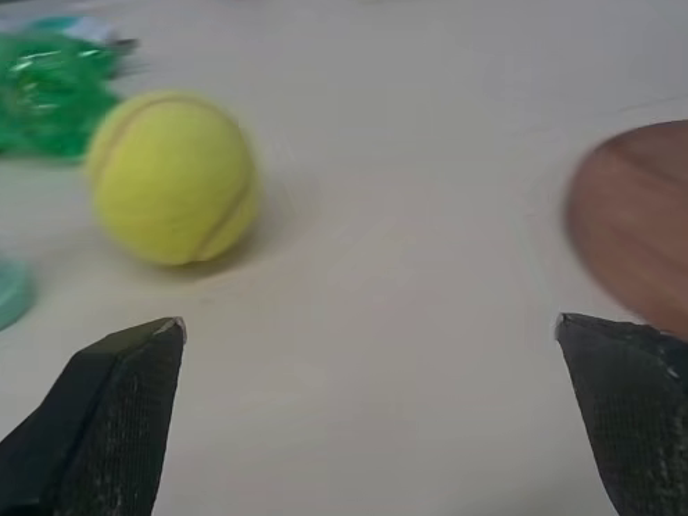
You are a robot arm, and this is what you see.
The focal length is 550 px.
How far is pixel column 133, row 387 to the tennis ball at column 172, row 176?
4.7 inches.
Which of the two, the tennis ball at column 172, row 176 or pixel column 133, row 387, is further from the camera?
The tennis ball at column 172, row 176.
If I drew a straight line from pixel column 117, row 366 to pixel column 325, row 204, how long would it be?
6.8 inches.
Distance from pixel column 631, row 212 to pixel column 135, row 297?
7.4 inches.
Not the pixel distance, the real one: how far is pixel column 183, row 222 from pixel column 122, row 192?
0.9 inches.
Work out which of pixel column 117, row 366 and pixel column 135, row 297 is closer to the camera.
Pixel column 117, row 366.
Need depth of pixel column 122, row 192 from the camera.
7.2 inches.
